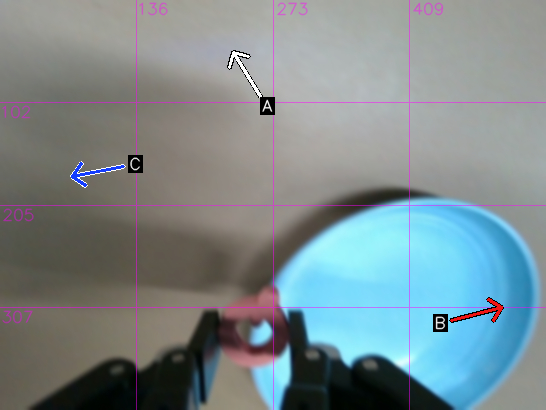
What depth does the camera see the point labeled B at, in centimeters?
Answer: 23.9 cm
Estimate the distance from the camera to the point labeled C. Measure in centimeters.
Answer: 17.8 cm
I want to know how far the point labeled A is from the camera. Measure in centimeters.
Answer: 16.9 cm
